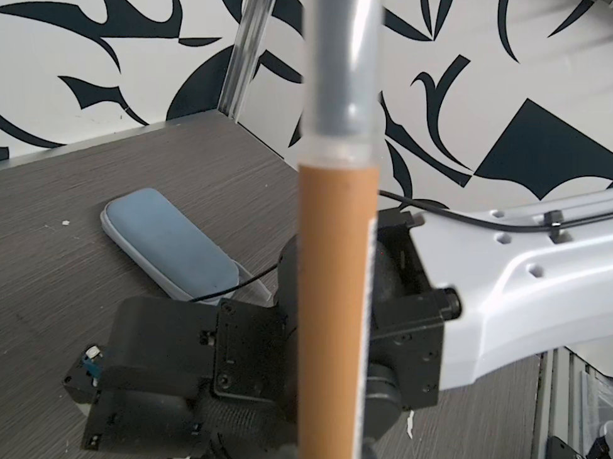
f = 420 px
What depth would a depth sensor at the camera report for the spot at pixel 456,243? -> Estimated at 173 mm.
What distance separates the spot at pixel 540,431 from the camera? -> It's roughly 550 mm from the lens.
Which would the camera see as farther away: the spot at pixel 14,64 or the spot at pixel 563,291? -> The spot at pixel 14,64.
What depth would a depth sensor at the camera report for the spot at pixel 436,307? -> Maybe 154 mm.
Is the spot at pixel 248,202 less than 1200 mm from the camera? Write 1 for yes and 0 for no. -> 1
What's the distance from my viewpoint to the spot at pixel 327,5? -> The spot at pixel 327,5 sits about 46 mm away.
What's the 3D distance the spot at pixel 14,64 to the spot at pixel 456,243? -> It comes to 556 mm.
